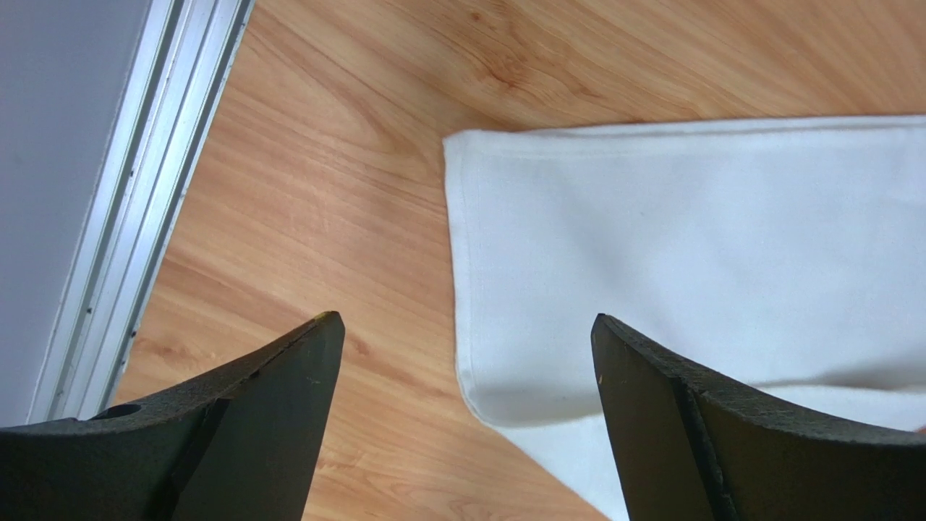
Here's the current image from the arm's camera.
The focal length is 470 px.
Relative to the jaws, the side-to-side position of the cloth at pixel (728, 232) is 14.2 cm to the right.
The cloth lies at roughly 25.7 cm from the camera.
